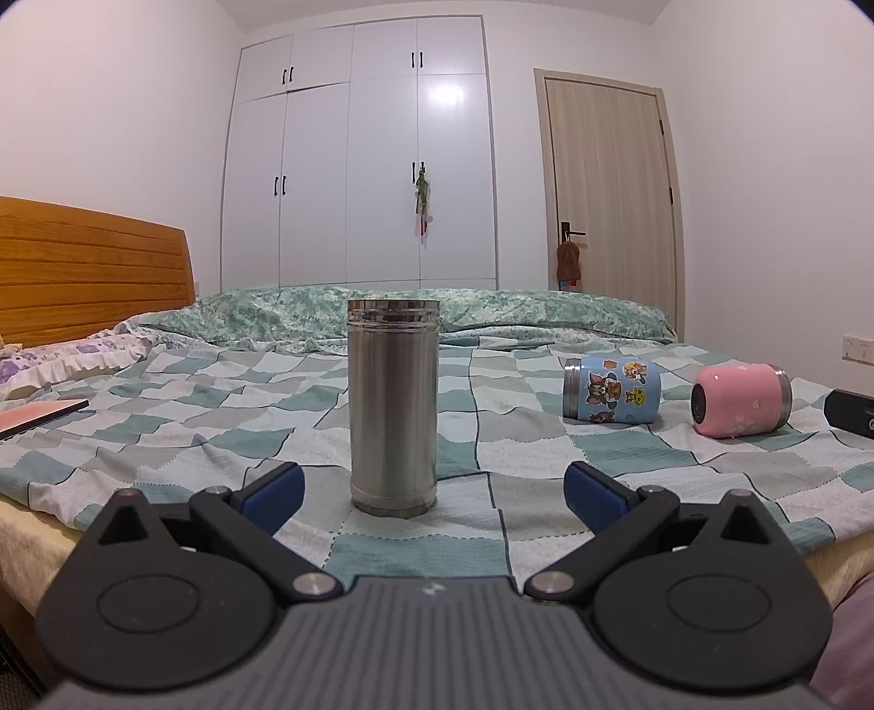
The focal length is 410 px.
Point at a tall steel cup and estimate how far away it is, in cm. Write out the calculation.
Pixel: (393, 336)
Opposite edges: (391, 515), (393, 299)
Size in the image = sqrt((393 - 391)^2 + (515 - 299)^2) = 216 px
Actual size: about 14.4 cm
Distance = focal length * actual size / size in the image = 410 * 14.4 / 216 = 27.3 cm
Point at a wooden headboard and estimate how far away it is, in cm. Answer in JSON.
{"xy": [116, 274], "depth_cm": 129.7}
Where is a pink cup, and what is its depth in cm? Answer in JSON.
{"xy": [736, 400], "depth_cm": 34.9}
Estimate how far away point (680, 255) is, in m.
2.201
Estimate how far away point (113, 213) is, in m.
1.307
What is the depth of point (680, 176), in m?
2.107
